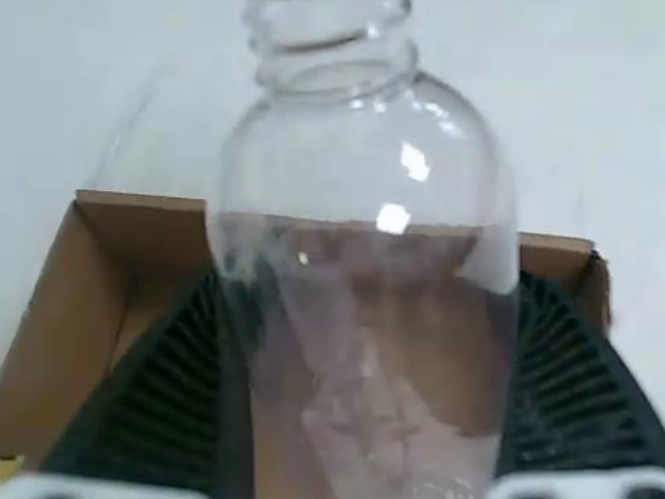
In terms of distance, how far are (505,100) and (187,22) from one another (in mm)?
157

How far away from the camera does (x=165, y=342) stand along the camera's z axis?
11.0cm

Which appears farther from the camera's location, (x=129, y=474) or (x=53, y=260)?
(x=53, y=260)

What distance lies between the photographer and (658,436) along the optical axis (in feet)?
0.288

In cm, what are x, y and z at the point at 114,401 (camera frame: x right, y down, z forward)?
(-2.9, 2.0, 9.8)

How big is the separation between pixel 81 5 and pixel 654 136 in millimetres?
275

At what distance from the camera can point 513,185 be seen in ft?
0.873

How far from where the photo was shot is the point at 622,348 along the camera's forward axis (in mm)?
230

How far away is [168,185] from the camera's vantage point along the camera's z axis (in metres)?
0.292

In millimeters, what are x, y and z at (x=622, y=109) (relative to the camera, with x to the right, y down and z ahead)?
(118, -57, 275)

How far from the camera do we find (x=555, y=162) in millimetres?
268

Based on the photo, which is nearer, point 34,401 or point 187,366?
point 187,366

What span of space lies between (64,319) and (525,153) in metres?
0.175

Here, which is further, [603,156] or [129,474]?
[603,156]

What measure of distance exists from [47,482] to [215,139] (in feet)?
0.751

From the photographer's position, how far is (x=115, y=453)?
0.296 ft

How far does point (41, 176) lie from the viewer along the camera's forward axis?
11.97 inches

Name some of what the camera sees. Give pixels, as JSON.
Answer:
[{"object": "clear bottle", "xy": [355, 140]}]
